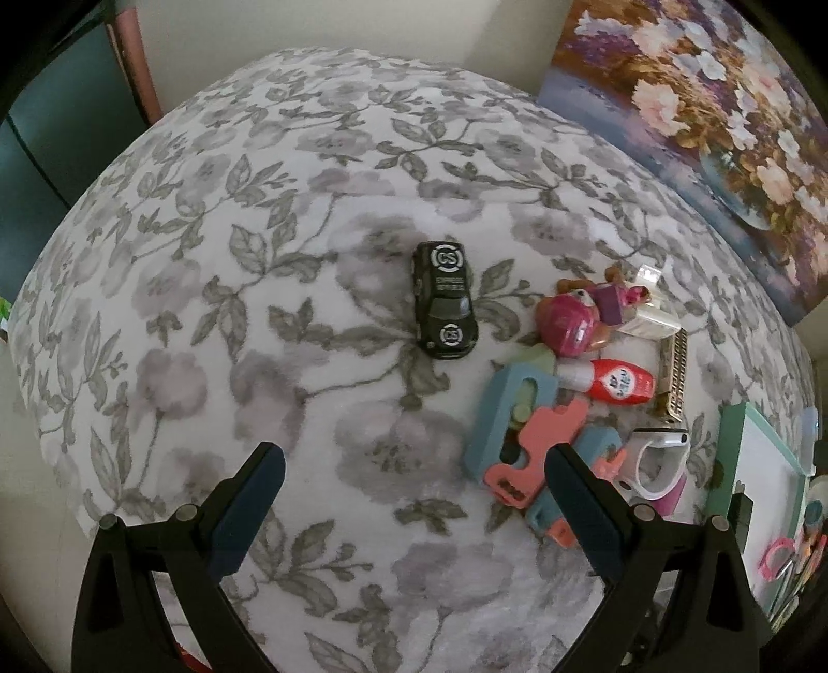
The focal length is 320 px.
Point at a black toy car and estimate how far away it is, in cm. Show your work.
Location: (444, 300)
Opposite edges: (438, 241), (450, 359)
Size in pixels = √((450 - 438)² + (359 - 241)²) = 119 px
Real size ≈ 6.8 cm
Distance from the camera = focal length × real size / size in pixels = 320 × 6.8 / 119 = 18.3 cm
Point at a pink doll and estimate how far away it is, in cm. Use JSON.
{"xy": [566, 323], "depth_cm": 16.0}
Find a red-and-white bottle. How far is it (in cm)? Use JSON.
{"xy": [618, 386], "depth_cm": 16.5}
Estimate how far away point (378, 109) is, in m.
0.264
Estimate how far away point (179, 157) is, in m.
0.233
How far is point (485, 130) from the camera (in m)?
0.263
